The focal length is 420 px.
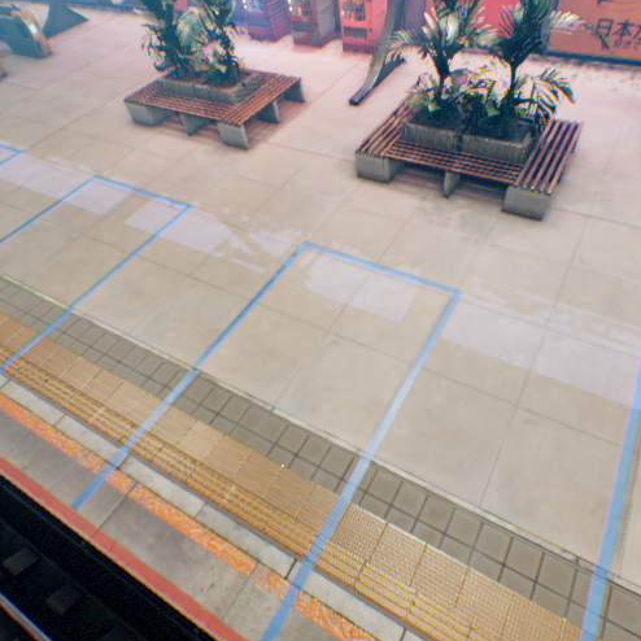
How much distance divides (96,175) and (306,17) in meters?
8.43

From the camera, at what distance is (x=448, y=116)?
8390mm

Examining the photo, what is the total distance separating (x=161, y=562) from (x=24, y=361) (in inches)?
172

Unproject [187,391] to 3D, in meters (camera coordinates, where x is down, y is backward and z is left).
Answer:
(1.09, -6.35, 1.97)

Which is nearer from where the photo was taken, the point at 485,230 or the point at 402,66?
the point at 485,230

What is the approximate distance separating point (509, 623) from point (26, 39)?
21726 millimetres

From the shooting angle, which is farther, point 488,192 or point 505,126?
point 488,192

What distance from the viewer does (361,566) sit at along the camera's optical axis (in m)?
4.41

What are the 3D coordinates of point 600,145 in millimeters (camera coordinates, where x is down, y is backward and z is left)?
(-3775, -8969, -6123)

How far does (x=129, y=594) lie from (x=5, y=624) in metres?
1.60

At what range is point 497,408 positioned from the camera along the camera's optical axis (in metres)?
5.38

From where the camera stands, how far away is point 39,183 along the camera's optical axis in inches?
430

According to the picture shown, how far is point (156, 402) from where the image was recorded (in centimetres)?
628

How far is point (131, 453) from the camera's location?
5798mm

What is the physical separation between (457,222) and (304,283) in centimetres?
319

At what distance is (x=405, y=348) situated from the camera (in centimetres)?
624

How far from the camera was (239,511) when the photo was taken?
16.5ft

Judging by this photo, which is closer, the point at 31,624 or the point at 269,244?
the point at 31,624

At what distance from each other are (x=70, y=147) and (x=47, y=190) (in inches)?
77.8

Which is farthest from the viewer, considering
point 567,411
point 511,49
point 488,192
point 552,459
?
point 488,192

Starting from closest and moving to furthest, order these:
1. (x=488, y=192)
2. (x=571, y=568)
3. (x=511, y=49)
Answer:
1. (x=571, y=568)
2. (x=511, y=49)
3. (x=488, y=192)

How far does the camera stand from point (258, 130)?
11.3 metres

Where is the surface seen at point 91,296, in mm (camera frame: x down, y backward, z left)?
(-389, -7996, 4132)
